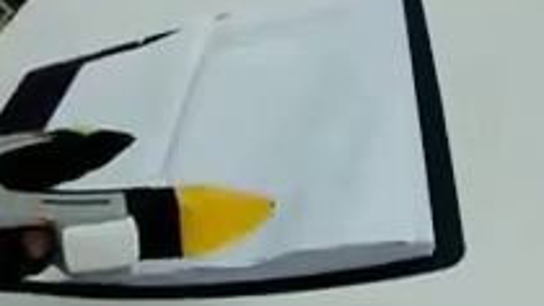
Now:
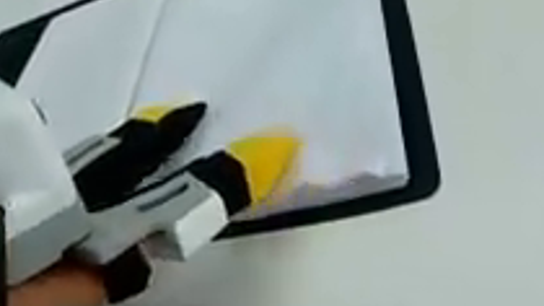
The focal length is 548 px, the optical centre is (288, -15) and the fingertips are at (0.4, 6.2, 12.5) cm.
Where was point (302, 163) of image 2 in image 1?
[336, 225]
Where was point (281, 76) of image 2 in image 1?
[315, 139]
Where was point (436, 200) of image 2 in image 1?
[460, 269]
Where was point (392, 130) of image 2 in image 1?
[420, 199]
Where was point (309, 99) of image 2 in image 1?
[342, 164]
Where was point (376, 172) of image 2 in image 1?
[405, 239]
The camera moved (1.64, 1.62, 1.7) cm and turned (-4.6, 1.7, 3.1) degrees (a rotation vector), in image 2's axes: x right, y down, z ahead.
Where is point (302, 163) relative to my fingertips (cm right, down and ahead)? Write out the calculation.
Match in image 1: (336, 225)
Lens distortion: too large to triangulate
Depth ≈ 27.0 cm
Right of the camera ≈ 0.7 cm
Down from the camera ≈ 9.1 cm
From the fingertips = (right, down, depth) − fingertips = (0.7, 9.1, 27.0) − (0.4, 6.2, 12.5) = (0.3, 2.9, 14.5) cm
If I closed now, would that point be between the fingertips? no
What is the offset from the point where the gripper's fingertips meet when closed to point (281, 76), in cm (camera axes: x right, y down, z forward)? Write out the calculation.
Match in image 1: (315, 139)
Lens distortion: too large to triangulate
Depth ≈ 33.2 cm
Right of the camera = (x − centre x) × depth / focal length = (281 − 288) × 33.2 / 548 = -0.4 cm
Down from the camera = (y − centre y) × depth / focal length = (76 − (-15)) × 33.2 / 548 = 5.5 cm
From the fingertips = (right, down, depth) − fingertips = (-0.4, 5.5, 33.2) − (0.4, 6.2, 12.5) = (-0.8, -0.7, 20.7) cm
If I closed now, would that point be between the fingertips? no
